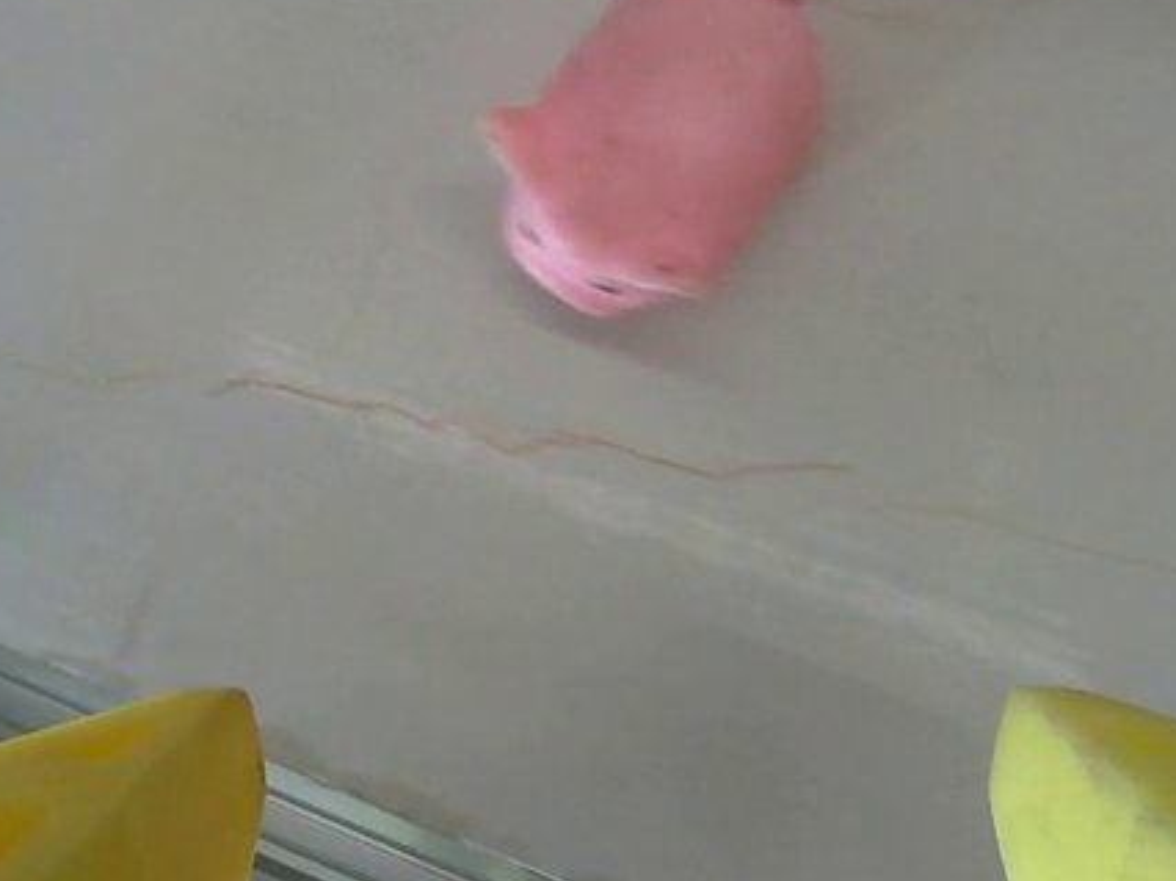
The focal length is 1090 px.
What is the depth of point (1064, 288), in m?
0.142
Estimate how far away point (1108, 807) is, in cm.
7.4
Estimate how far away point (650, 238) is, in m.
0.127
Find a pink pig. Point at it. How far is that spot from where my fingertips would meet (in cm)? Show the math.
Where the fingertips would meet: at (628, 744), depth ≈ 9.4 cm
Pink pig: at (661, 164), depth ≈ 12.5 cm
Forward = object depth - fingertip depth = 12.5 - 9.4 = 3.1 cm
Right of the fingertips ≈ 0.4 cm
Down from the fingertips ≈ -5.6 cm
Straight-line distance = √(forward² + right² + down²) = √(3.1² + 0.4² + (-5.6)²) = 6.4 cm
